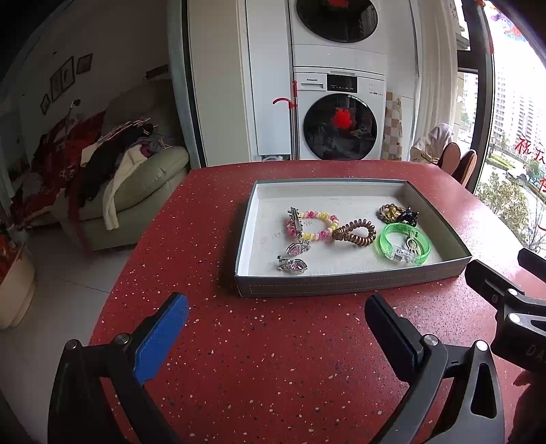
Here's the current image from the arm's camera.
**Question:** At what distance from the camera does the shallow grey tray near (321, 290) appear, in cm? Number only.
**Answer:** 20.1

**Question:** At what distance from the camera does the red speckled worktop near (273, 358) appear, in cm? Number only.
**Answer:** 16.0

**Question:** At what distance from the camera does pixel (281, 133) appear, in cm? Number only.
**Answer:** 127.5

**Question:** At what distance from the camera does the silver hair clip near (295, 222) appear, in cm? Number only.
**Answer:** 28.0

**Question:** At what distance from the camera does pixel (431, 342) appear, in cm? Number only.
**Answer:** 5.9

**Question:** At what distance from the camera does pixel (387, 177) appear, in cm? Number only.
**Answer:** 43.6

